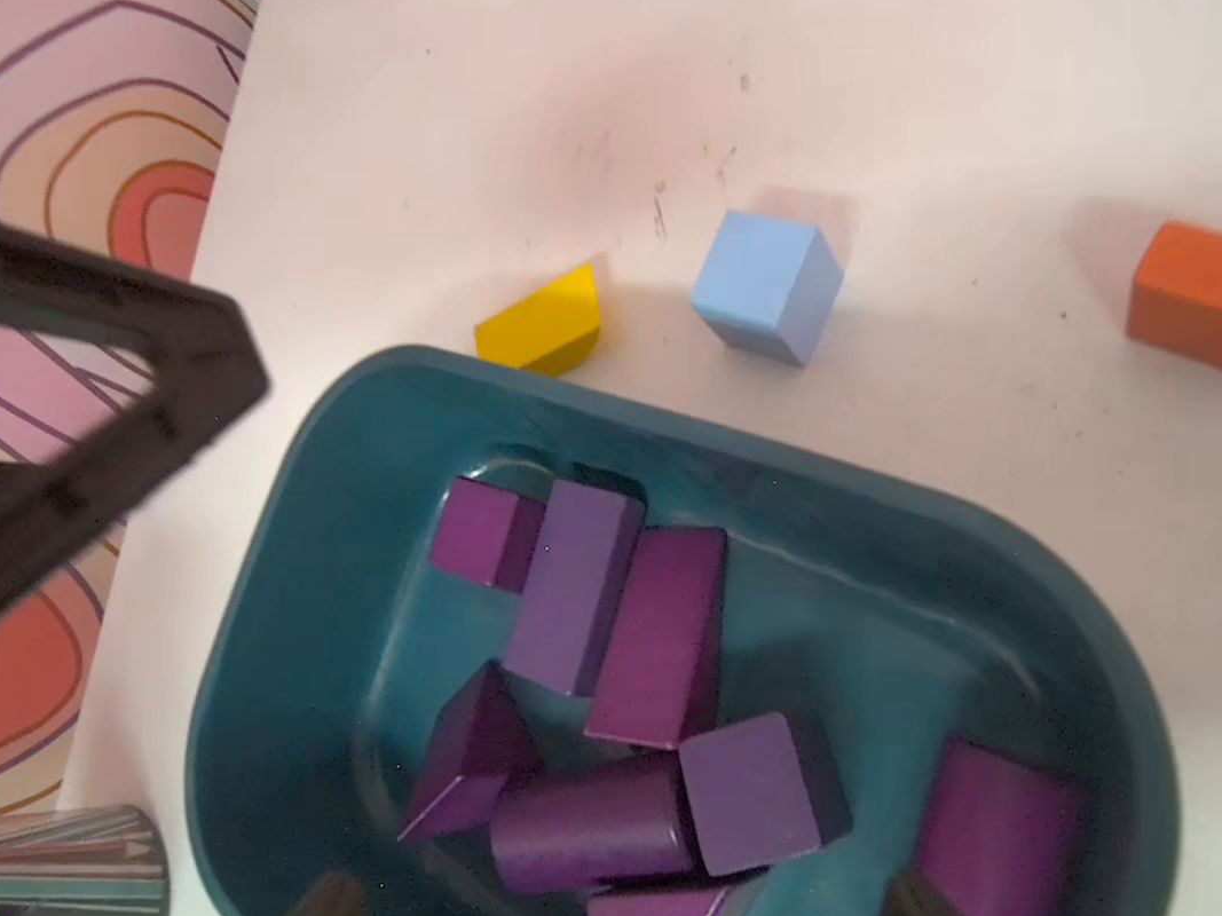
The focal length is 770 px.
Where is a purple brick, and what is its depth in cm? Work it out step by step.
Position in the image: (665, 648)
Opposite edges: (644, 745), (687, 528)
Size in pixels = √((687 − 644)² + (745 − 528)²) = 221 px
True size ≈ 6.1 cm
Depth = focal length × true size ÷ size in pixels = 770 × 6.1 ÷ 221 = 21.3 cm
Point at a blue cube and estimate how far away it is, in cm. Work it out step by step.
Position in the image: (764, 295)
Opposite edges: (705, 260), (831, 308)
Size in pixels = √((831 − 705)² + (308 − 260)²) = 135 px
True size ≈ 4.1 cm
Depth = focal length × true size ÷ size in pixels = 770 × 4.1 ÷ 135 = 23.4 cm
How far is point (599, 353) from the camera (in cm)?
28.4
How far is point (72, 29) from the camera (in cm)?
44.6
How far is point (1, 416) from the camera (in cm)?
42.5
